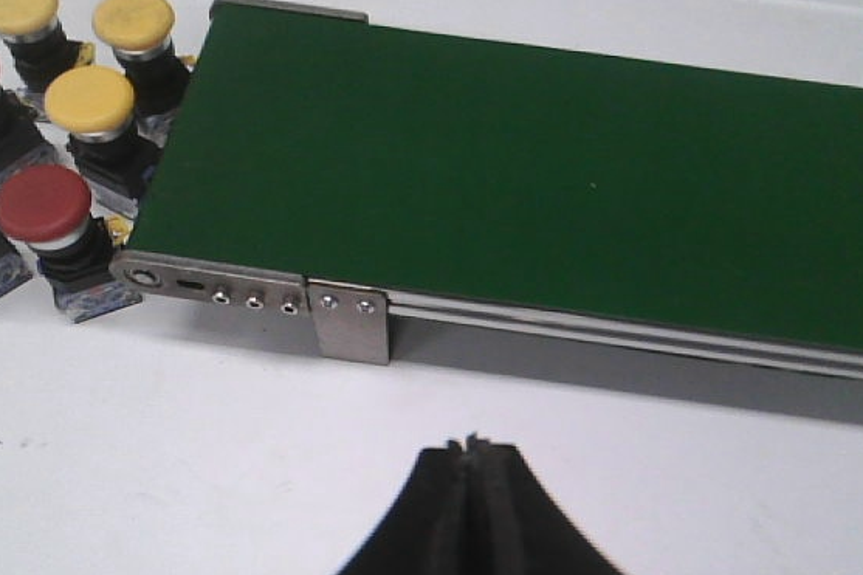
Ranked by vertical place in the image, with rank 1 nearest the top edge, which of the yellow button at (x=92, y=99) or the red button at (x=44, y=202) has the lower-numbered rank?
=> the yellow button
After a quarter turn clockwise of the image, which of the red button at (x=44, y=202) or the yellow button at (x=92, y=99) lies closer to the right edge?
=> the yellow button
